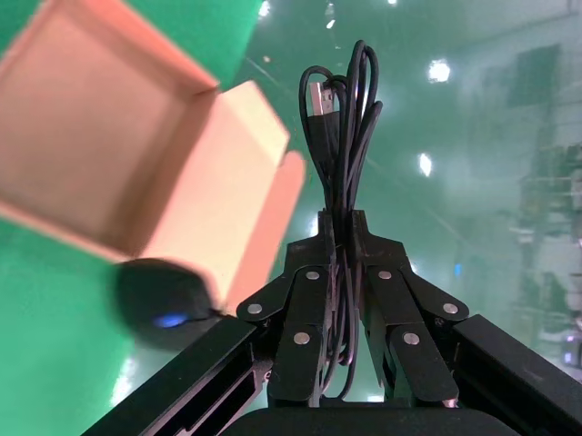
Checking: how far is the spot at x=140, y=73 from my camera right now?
Its depth is about 47 cm.
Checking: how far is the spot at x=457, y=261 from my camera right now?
Its depth is about 236 cm.
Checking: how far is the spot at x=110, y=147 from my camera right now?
Its depth is about 44 cm.
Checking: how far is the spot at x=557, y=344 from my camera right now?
Its depth is about 416 cm.
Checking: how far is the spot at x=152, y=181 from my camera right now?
Its depth is about 47 cm.
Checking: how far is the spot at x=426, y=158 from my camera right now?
Its depth is about 206 cm.
